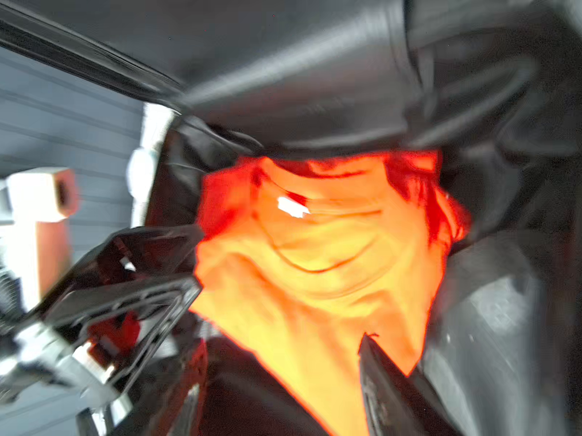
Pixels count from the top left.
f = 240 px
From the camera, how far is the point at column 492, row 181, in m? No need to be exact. 0.14 metres
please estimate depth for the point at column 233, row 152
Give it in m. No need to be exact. 0.32 metres
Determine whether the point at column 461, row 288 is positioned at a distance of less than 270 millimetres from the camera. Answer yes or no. yes
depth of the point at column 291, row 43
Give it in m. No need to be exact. 0.17 metres
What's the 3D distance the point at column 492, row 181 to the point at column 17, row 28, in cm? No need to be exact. 38 centimetres
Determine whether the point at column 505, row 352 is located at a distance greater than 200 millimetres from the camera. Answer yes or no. no
